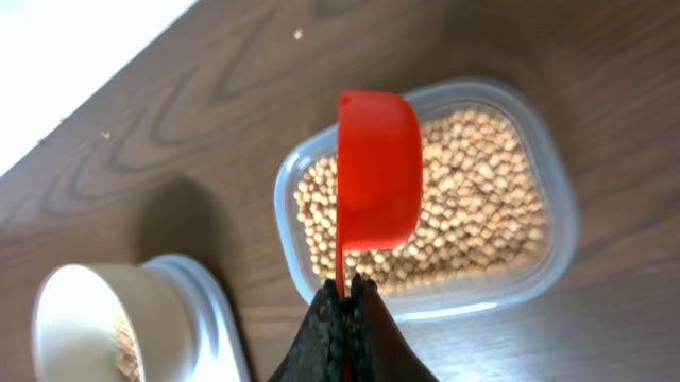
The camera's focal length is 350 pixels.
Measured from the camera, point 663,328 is 194 millimeters away.
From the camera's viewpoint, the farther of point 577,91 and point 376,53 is point 376,53.
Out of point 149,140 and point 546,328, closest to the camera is point 546,328.
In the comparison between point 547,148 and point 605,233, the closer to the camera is point 547,148.
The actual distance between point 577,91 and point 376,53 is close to 139 millimeters.
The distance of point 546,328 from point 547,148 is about 131 millimeters.
